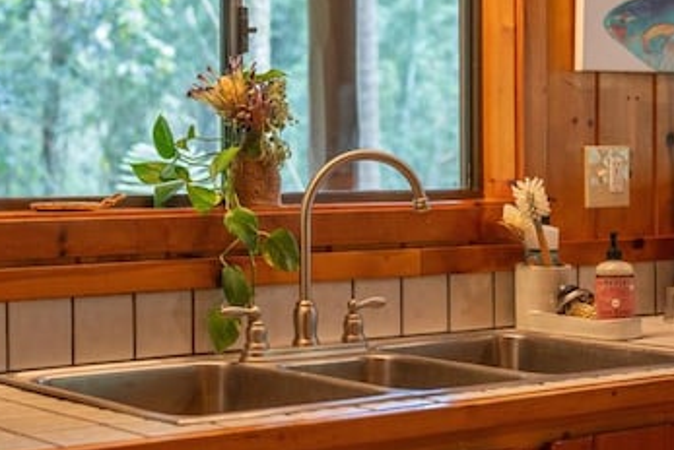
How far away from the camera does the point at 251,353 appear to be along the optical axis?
2258mm

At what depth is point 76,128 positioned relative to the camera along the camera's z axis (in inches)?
134

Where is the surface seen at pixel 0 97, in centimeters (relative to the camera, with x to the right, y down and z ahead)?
(-78, -30, 326)

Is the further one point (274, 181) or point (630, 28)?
point (630, 28)

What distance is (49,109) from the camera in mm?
3466

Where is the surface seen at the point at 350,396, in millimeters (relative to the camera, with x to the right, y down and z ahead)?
(19, 248, 2056)

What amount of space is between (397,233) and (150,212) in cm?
50

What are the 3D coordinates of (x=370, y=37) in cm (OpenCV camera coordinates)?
(7, -38, 285)

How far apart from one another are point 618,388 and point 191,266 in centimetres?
72

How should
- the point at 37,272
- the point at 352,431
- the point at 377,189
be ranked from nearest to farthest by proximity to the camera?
the point at 352,431, the point at 37,272, the point at 377,189

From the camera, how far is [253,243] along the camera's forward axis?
230cm

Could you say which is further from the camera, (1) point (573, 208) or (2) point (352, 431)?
(1) point (573, 208)

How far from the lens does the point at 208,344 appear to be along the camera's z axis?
92.8 inches

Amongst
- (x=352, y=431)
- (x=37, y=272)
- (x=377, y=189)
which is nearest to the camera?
(x=352, y=431)

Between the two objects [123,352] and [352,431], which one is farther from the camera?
[123,352]

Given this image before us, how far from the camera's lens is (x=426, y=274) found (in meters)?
2.61

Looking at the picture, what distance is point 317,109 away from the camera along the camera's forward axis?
2.77 metres

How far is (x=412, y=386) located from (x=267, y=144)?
47 cm

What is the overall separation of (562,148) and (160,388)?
3.34 feet

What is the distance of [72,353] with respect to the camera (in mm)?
2195

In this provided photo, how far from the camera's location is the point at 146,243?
2.28 metres

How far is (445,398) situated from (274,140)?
0.69 m

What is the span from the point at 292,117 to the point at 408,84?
50 cm
